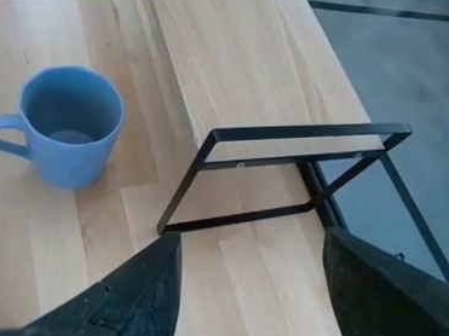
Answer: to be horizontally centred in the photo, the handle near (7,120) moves right.
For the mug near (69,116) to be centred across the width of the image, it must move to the right.
